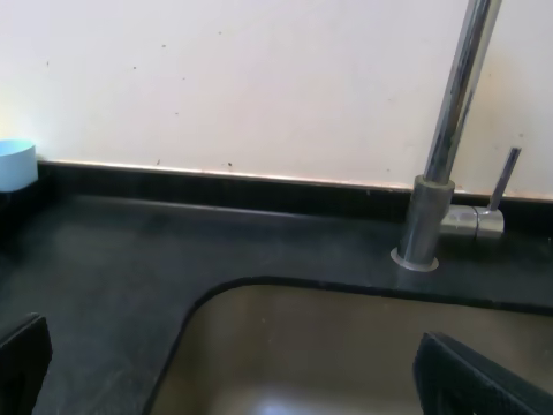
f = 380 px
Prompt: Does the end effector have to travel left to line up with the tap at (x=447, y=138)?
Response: No.

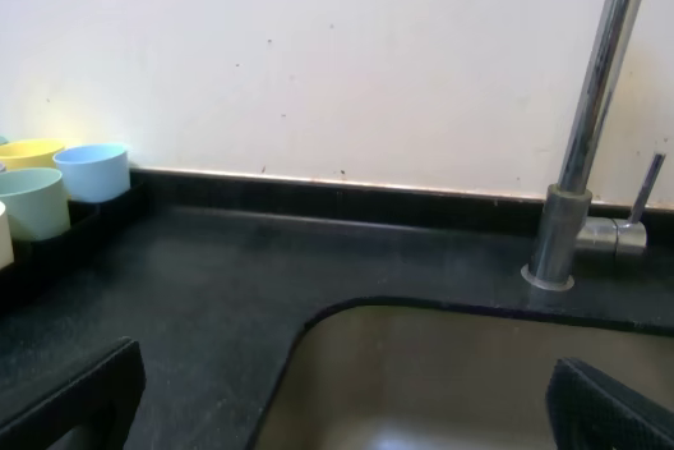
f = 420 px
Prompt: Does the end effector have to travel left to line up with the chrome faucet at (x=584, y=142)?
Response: No.

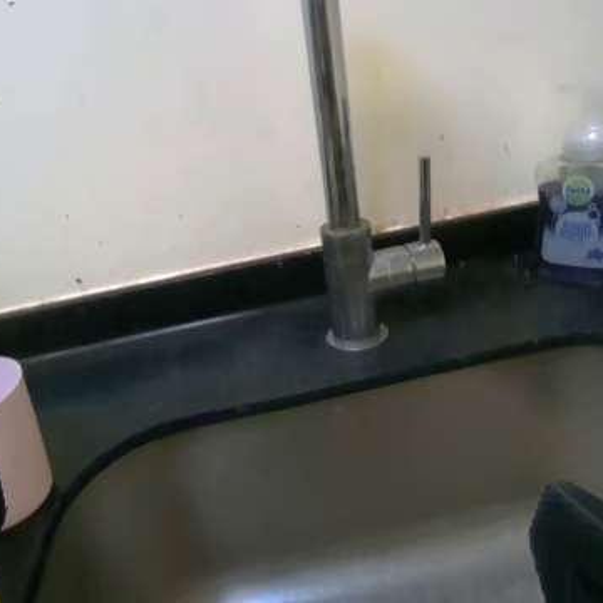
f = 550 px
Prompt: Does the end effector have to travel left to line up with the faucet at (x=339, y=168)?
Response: No.

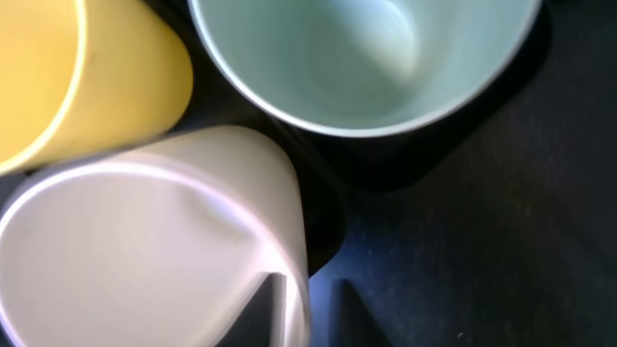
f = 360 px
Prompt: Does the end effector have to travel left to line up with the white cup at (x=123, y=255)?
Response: Yes.

